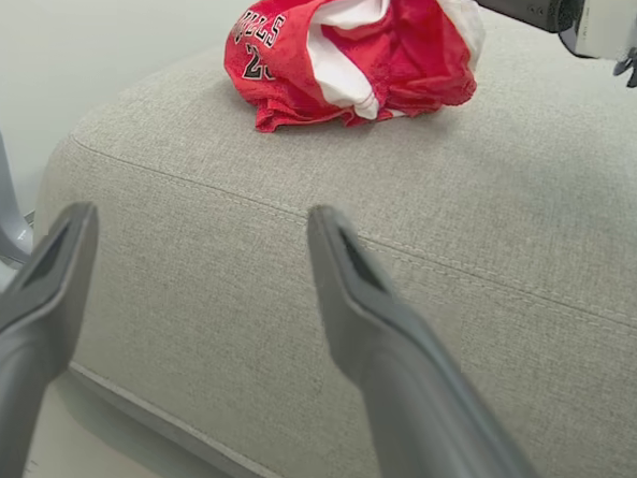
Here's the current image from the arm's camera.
**Question:** How far away does the point at (401, 12) sit from the point where this was shot, in m? Roughly is fine. Tell me briefly.
**Answer:** Around 0.38 m.

**Question:** Camera-wise, the point at (138, 134) or the point at (556, 473), which is closer? Answer in a sentence.
**Answer:** It's the point at (556, 473).

**Question:** Ranking the point at (0, 122) and the point at (461, 346) by distance from the camera, which comes out farther? Answer in a sentence.
**Answer:** The point at (0, 122) is further away.

